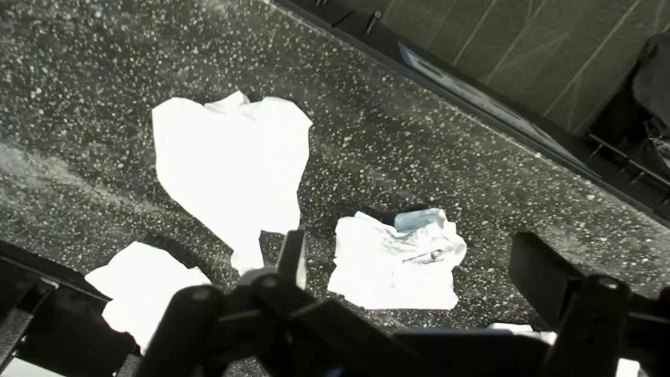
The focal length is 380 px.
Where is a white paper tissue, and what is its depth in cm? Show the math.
Location: (143, 276)
Edges: (107, 322), (170, 255)
Size in the image = √((170 − 107)² + (322 − 255)²) = 92 px
Actual size ≈ 7.7 cm
Depth = focal length × actual size ÷ size in the image = 380 × 7.7 ÷ 92 = 31.8 cm
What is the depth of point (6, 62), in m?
0.285
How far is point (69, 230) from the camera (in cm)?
35.1
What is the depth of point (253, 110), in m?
0.273
